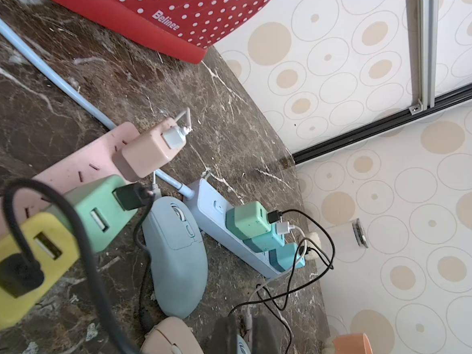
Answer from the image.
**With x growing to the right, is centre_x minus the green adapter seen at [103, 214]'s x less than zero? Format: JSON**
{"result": "no"}

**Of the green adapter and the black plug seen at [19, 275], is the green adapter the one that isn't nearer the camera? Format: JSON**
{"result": "yes"}

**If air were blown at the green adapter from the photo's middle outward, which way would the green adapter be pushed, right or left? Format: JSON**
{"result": "left"}

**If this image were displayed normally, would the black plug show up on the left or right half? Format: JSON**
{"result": "left"}

